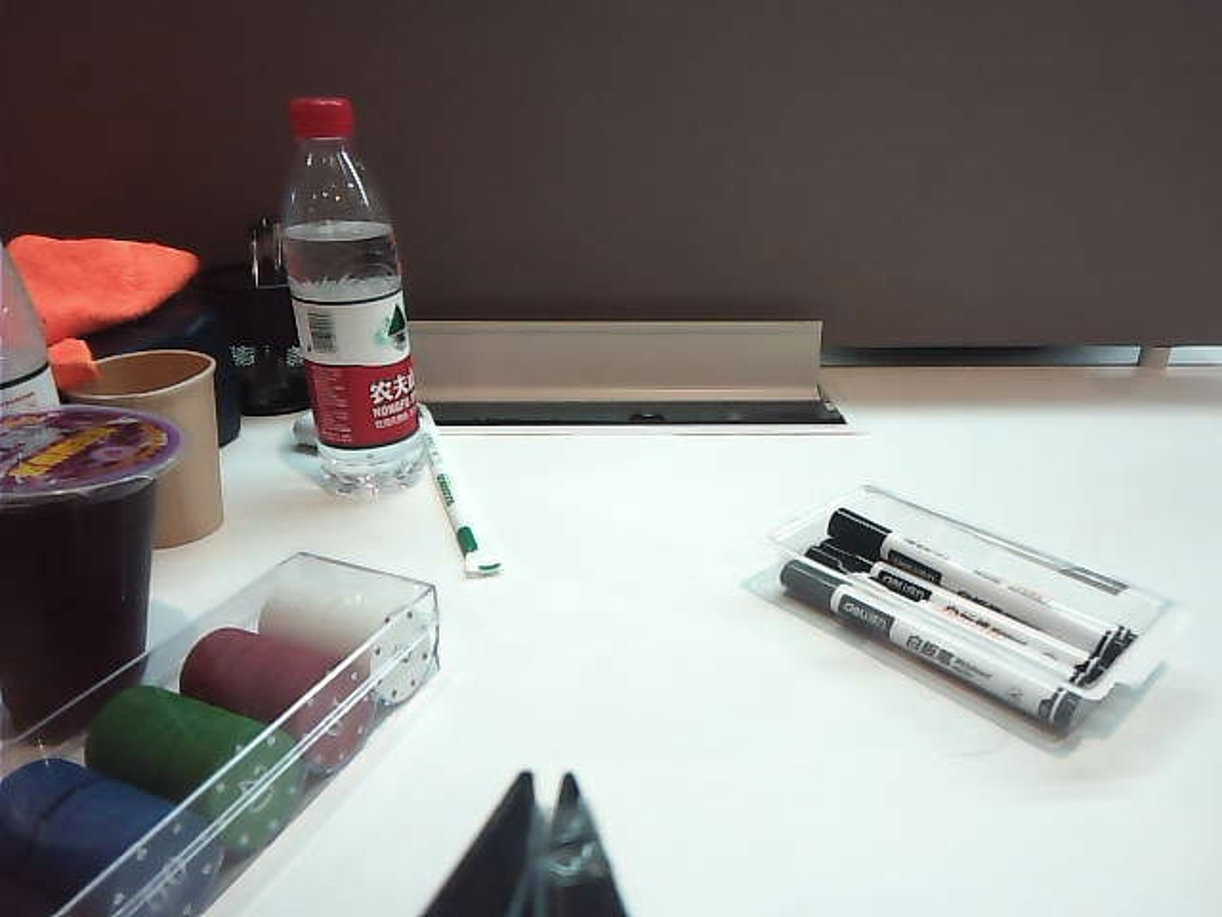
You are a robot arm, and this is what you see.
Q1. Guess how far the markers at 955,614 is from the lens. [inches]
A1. Maybe 15.6 inches.

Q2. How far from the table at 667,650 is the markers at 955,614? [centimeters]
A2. Just about 13.3 centimeters.

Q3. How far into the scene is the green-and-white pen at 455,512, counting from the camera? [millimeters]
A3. Approximately 507 millimeters.

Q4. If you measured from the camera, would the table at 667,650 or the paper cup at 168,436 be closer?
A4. Closer: the paper cup

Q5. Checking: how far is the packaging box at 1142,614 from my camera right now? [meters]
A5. Around 0.381 meters.

